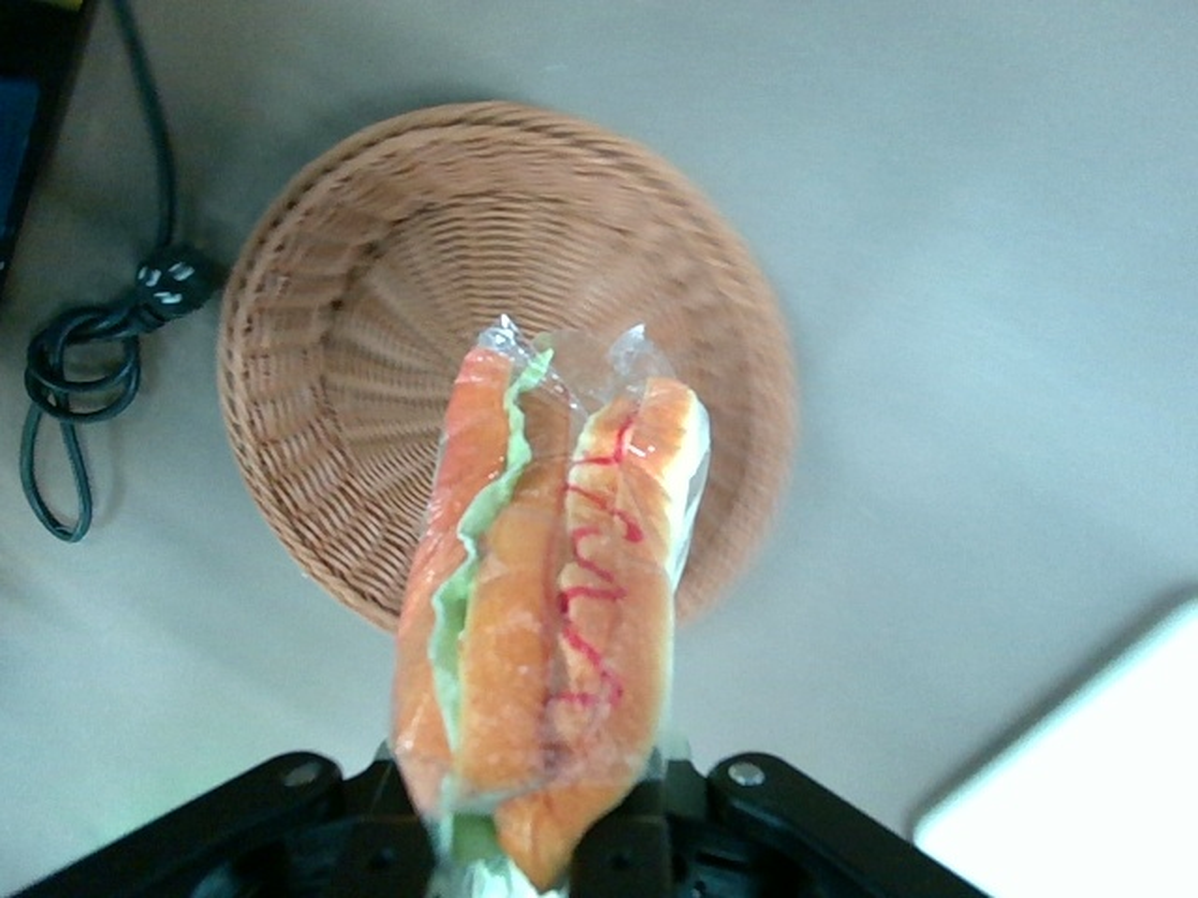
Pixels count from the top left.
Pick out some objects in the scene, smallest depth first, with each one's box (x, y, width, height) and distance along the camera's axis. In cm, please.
- black power cable: [21, 0, 198, 543]; 38.9 cm
- brown wicker basket: [219, 103, 577, 526]; 39.9 cm

